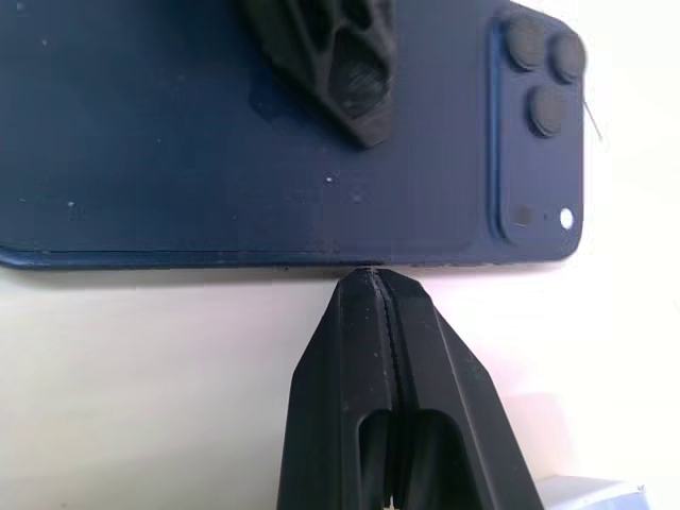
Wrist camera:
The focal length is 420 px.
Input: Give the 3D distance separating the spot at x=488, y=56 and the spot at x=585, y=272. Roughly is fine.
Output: 8 cm.
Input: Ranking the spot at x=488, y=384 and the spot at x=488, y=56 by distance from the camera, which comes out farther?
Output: The spot at x=488, y=56.
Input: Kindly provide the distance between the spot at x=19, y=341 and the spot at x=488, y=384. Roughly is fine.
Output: 8 cm.
